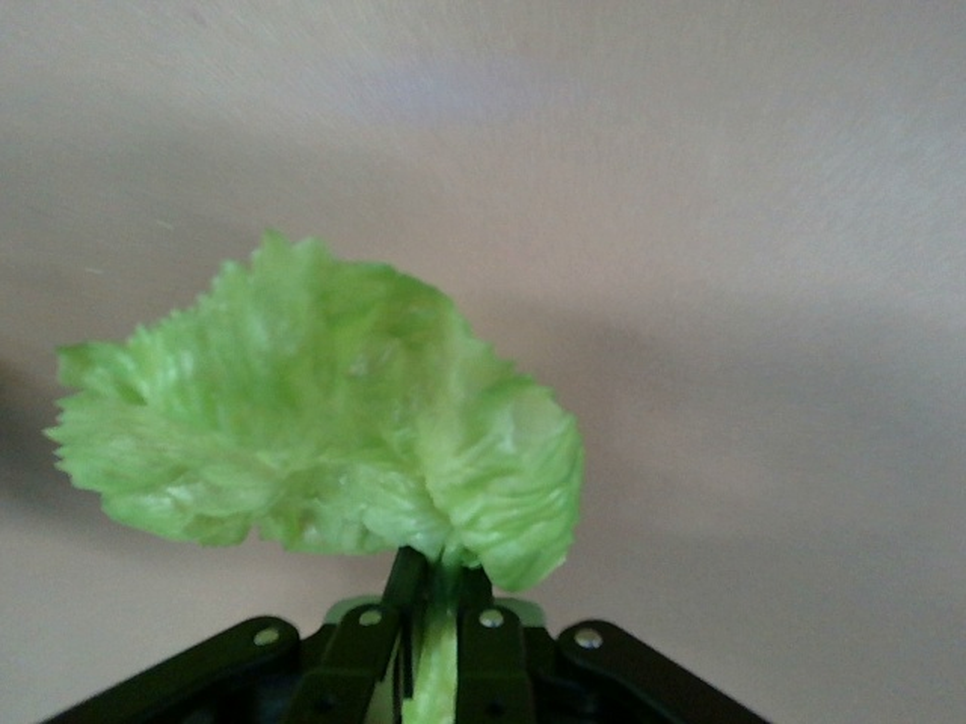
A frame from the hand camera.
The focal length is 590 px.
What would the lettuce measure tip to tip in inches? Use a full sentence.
At its longest, the lettuce measures roughly 4.4 inches.

